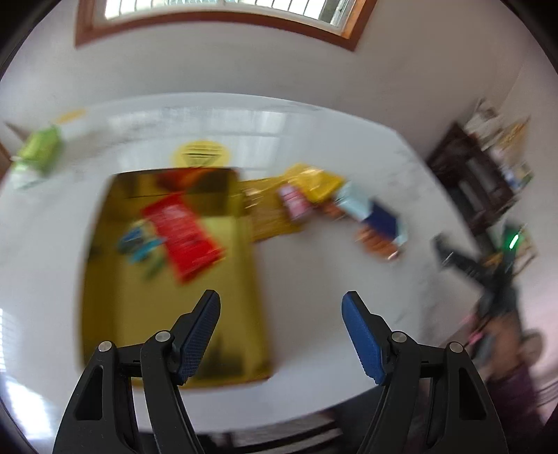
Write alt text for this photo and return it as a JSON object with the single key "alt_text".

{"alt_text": "Two black gripper fingers above a white table with a yellowish-brown open container and a scattering of colourful packets."}

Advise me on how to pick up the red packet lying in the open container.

Pinch it gently by an edge and lift it straight up, so the wrapper isn't crushed or snagged on the container's side.

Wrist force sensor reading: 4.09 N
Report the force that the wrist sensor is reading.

The wrist force sensor reads 4.09 N.

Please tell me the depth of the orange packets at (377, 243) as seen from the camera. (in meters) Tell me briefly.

Roughly 0.297 m.

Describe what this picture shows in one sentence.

A blurry view from a gripper shows a white table with an open yellowish-brown container holding a few packets, more colourful packets lying beside it, and part of a person at the right edge.

